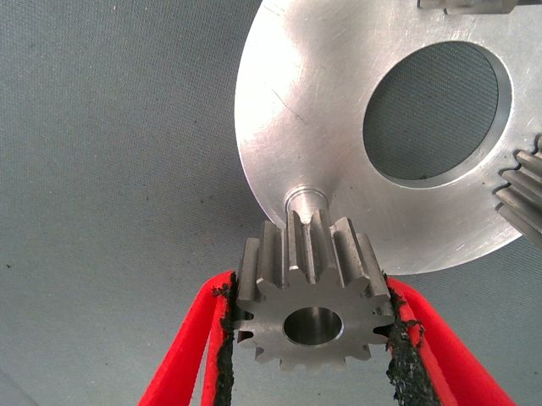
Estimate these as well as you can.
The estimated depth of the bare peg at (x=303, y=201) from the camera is 12.2 centimeters.
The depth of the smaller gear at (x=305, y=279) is 7.6 centimeters.
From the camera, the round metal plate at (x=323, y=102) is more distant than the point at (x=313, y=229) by 2.3 centimeters.
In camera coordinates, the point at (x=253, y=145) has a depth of 11.8 centimeters.
